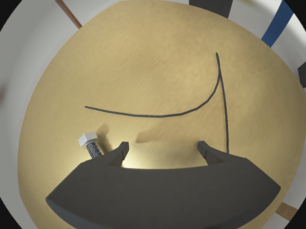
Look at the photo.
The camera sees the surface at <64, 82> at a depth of 21.9 cm.
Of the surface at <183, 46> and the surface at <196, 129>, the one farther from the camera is the surface at <183, 46>.
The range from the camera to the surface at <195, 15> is 19.9 cm.
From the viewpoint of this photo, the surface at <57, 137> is 18.3 cm away.
